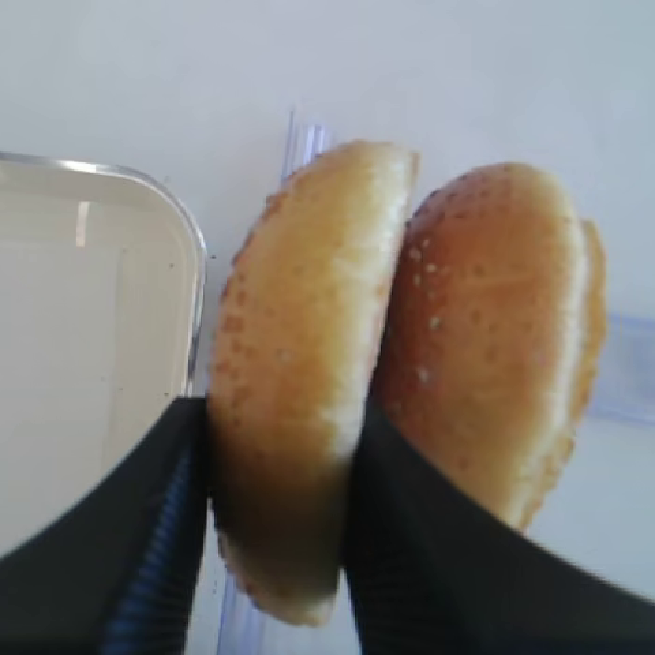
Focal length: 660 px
range to the bun at [304, 299]	97mm
length of the bun at [304, 299]	78mm
